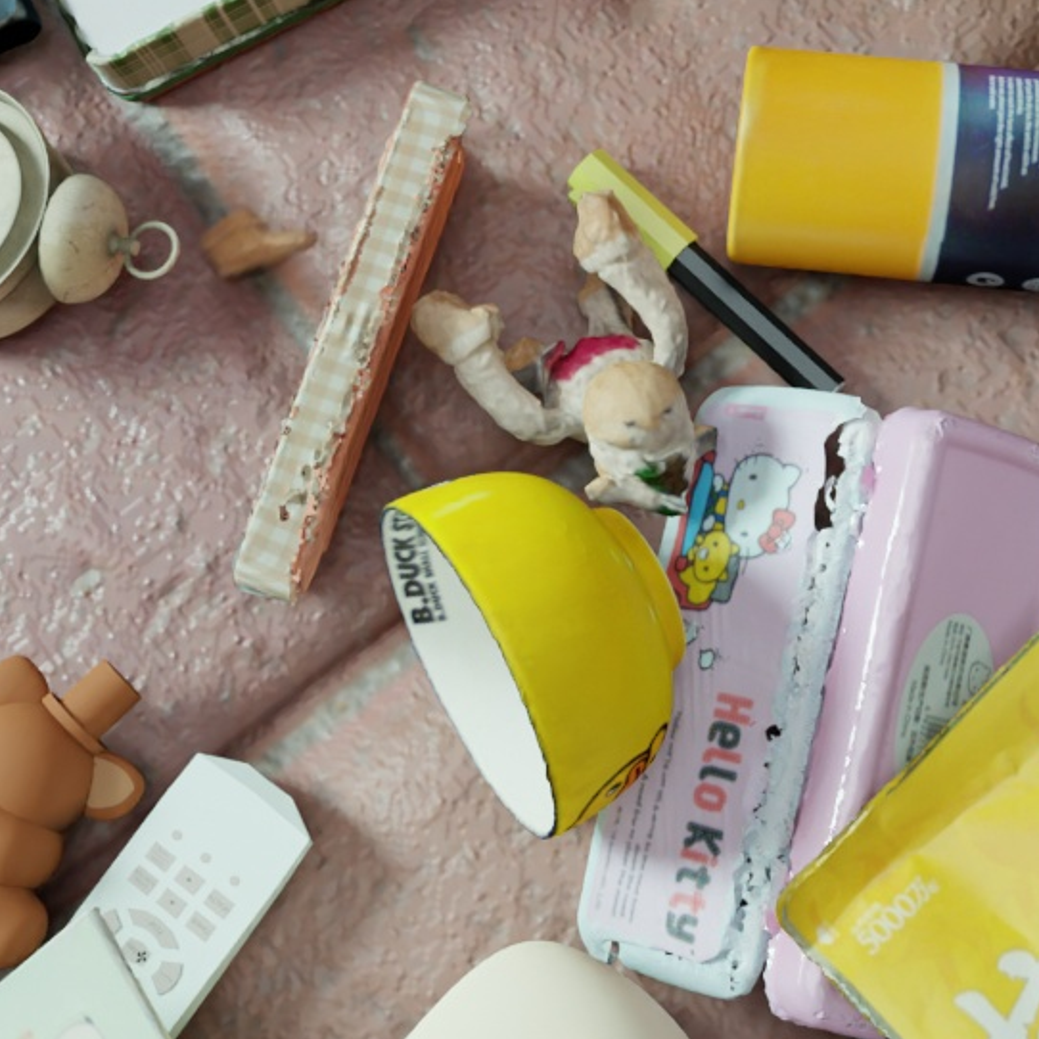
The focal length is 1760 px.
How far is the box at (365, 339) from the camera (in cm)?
61.1
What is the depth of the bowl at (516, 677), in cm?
56.6
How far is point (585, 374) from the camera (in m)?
0.559
